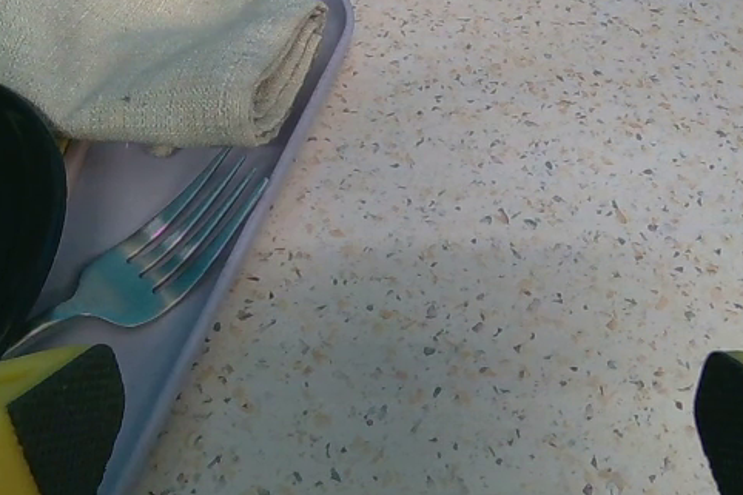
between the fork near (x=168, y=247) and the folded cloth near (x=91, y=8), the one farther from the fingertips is the folded cloth.
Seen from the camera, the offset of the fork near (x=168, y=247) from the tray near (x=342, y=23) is 1.7 inches left, 3.1 inches down and 2.9 inches back.
